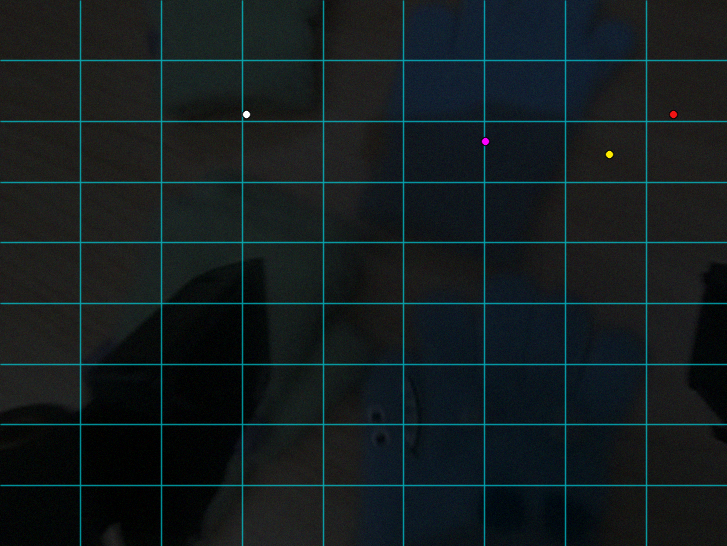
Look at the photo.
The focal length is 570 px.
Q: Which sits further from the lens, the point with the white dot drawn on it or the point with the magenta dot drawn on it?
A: The point with the white dot drawn on it.
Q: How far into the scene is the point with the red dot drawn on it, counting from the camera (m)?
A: 0.208 m.
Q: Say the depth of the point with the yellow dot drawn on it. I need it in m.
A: 0.206 m.
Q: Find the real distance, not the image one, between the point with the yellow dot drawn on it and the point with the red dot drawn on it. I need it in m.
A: 0.031 m.
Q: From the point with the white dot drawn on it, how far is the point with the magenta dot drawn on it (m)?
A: 0.097 m.
